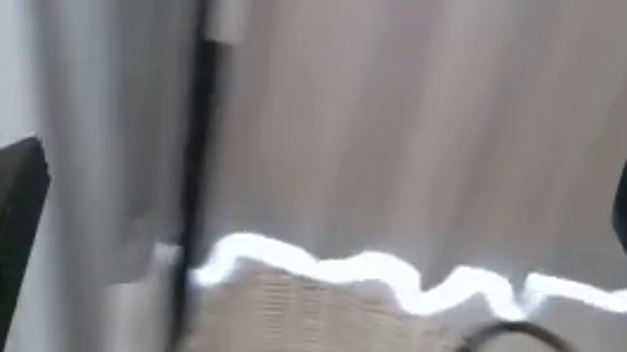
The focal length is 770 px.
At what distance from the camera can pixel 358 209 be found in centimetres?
144.6

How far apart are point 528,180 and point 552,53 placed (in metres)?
0.258

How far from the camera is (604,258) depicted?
1.545m

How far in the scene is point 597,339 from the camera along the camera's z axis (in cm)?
154.0

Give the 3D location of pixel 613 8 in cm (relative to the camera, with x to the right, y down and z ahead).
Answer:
(47.1, -26.5, 121.9)

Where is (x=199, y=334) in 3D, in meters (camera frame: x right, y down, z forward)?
(-0.108, 0.149, 0.717)

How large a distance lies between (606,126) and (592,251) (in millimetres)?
304

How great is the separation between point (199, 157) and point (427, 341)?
0.330 m

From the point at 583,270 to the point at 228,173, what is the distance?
75.4 centimetres

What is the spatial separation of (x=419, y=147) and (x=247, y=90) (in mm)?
327

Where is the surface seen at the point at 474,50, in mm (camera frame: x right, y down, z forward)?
(261, -206, 1261)

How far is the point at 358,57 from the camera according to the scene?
1266 mm

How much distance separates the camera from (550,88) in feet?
4.264

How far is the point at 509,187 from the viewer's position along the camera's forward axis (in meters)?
1.424

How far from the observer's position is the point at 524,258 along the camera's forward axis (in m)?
1.529

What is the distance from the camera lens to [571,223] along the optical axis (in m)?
1.481

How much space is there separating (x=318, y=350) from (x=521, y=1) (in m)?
0.665

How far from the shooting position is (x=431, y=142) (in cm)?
136.6
